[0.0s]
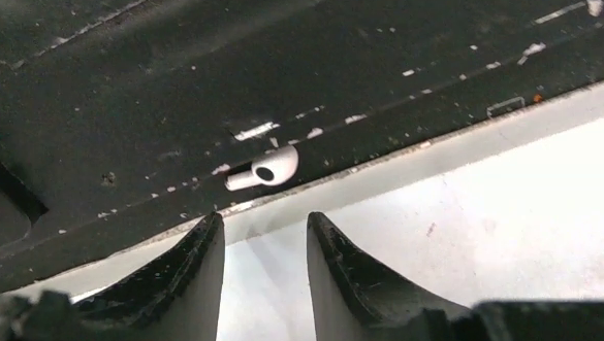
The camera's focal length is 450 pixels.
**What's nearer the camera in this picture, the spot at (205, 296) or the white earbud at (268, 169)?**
The spot at (205, 296)

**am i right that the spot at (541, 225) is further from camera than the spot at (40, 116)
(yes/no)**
Yes

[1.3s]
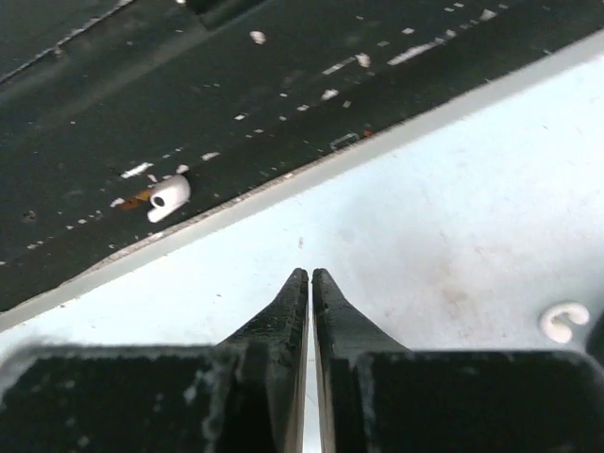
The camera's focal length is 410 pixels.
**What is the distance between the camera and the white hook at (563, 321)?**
25.2 centimetres

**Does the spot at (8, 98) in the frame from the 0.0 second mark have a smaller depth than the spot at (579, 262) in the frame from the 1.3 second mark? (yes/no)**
Yes

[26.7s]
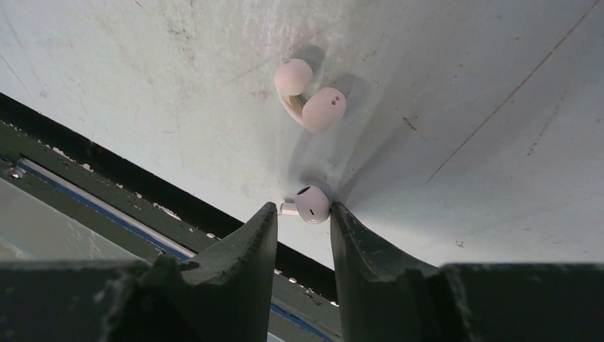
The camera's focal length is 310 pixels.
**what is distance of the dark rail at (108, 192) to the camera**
24.6 centimetres

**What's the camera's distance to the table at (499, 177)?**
10.6 centimetres

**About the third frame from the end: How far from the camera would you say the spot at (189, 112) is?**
13.4 centimetres

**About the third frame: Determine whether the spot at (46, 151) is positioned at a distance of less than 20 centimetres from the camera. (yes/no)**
No

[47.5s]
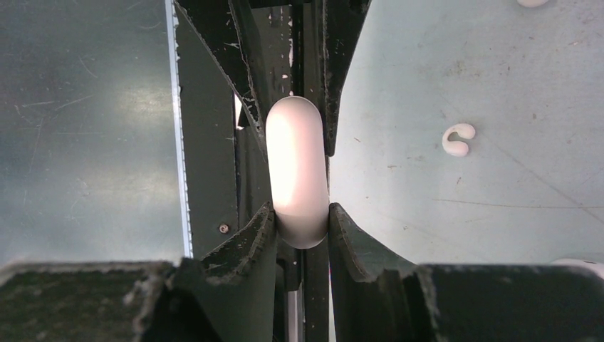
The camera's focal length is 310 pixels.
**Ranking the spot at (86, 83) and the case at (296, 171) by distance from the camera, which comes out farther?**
The spot at (86, 83)

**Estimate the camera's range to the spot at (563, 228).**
25.3 centimetres

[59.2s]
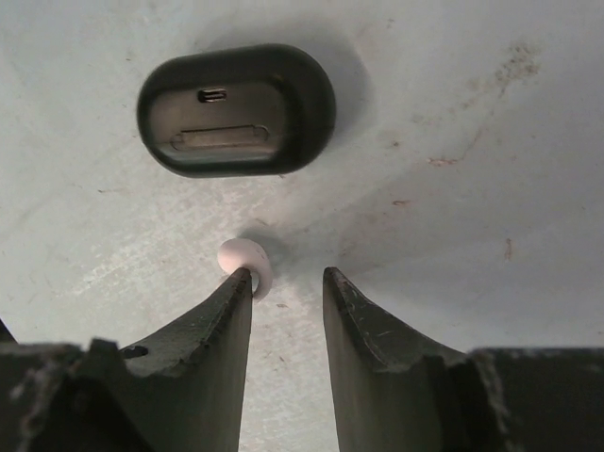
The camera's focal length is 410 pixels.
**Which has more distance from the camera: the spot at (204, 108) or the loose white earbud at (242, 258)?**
The loose white earbud at (242, 258)

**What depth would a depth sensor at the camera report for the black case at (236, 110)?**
12.0 centimetres

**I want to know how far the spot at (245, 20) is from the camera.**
13.3 centimetres

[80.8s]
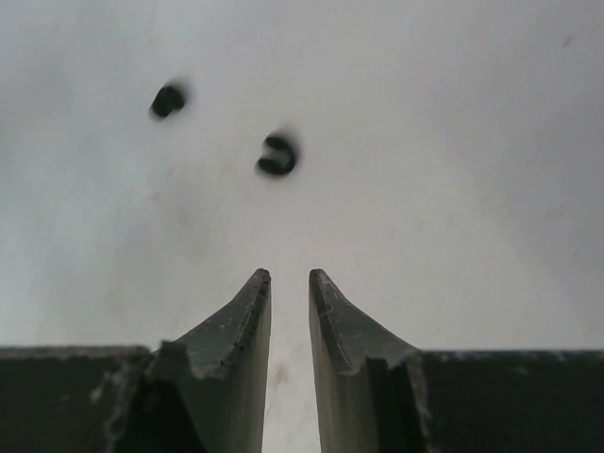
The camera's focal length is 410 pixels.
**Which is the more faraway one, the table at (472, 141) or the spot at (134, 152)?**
The spot at (134, 152)

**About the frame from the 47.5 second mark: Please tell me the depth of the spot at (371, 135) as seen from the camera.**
27.8 centimetres

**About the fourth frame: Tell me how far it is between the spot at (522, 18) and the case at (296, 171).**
23.7 centimetres

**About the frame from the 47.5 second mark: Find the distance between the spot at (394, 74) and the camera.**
26.5 centimetres

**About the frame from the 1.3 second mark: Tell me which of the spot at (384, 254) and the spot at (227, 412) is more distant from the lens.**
The spot at (384, 254)

